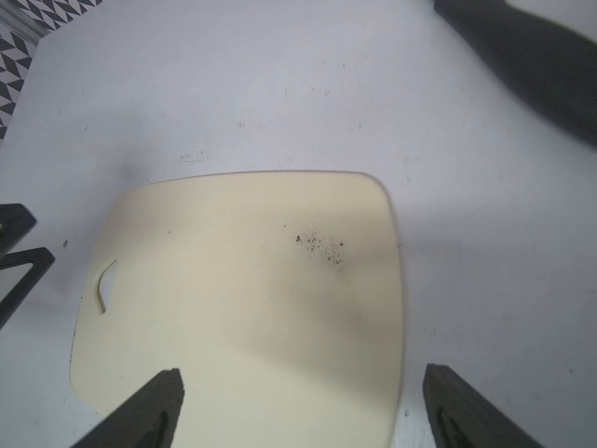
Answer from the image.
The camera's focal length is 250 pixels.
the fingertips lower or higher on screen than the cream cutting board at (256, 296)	lower
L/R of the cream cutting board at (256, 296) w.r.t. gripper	left
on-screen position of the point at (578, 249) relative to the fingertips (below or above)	above
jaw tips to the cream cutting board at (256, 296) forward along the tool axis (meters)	0.07
